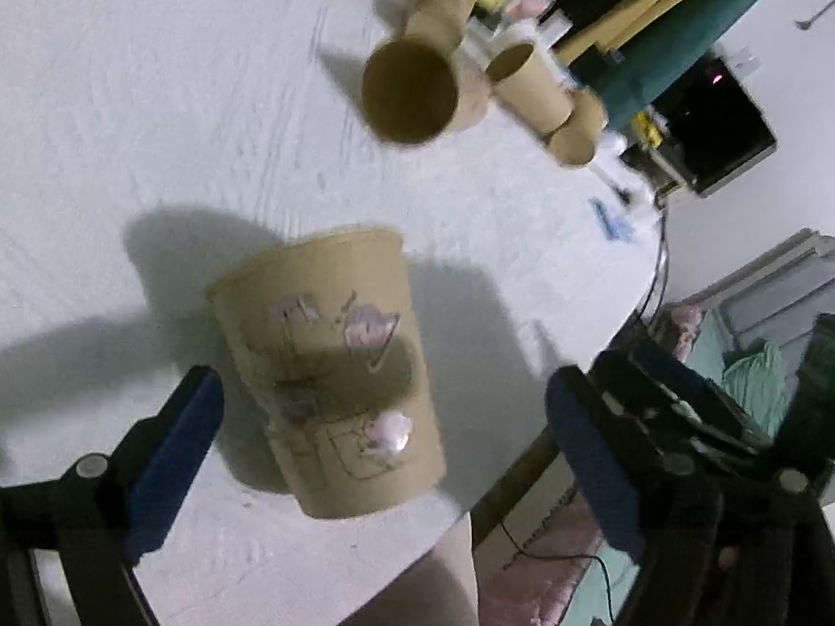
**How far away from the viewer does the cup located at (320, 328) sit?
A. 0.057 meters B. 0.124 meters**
B

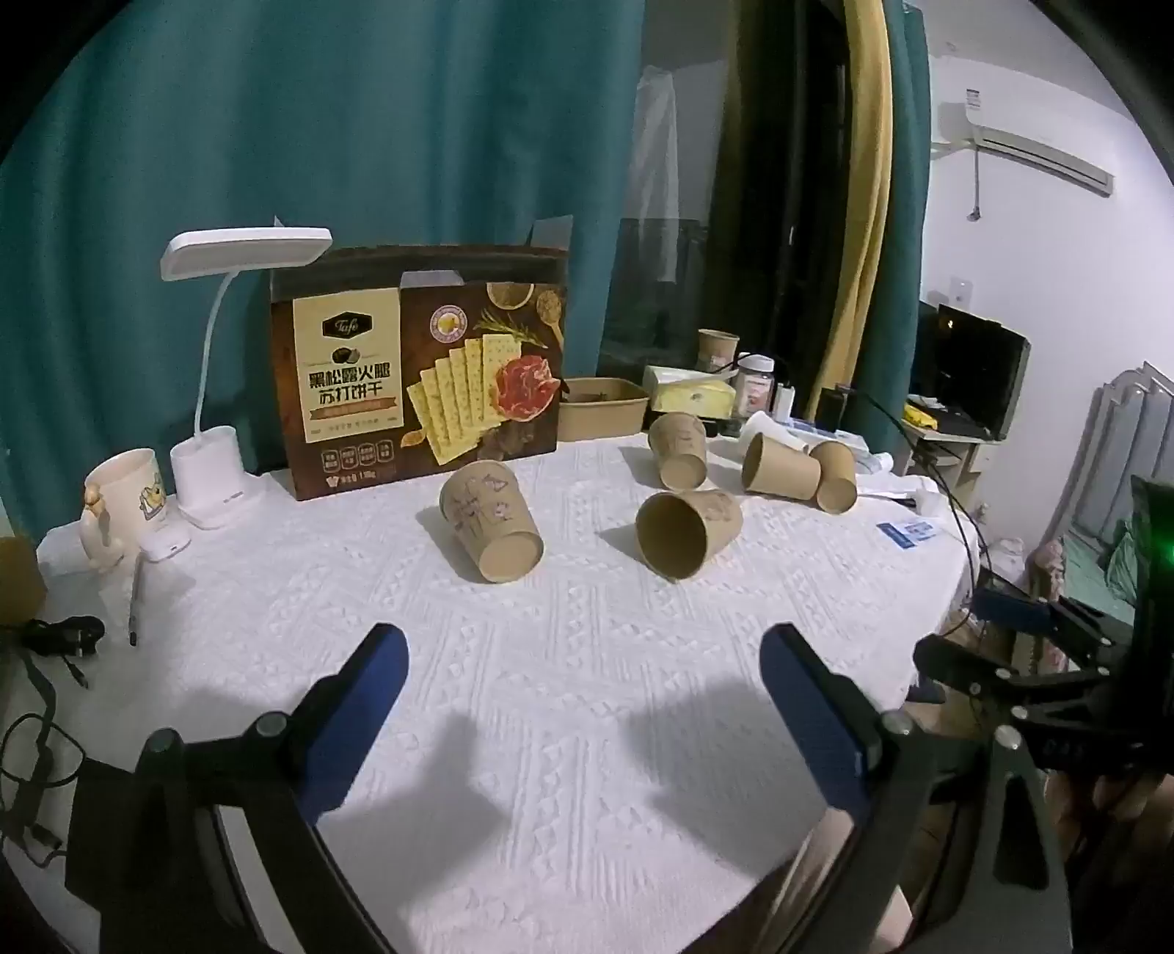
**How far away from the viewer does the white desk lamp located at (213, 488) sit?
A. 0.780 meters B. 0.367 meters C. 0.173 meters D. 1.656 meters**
B

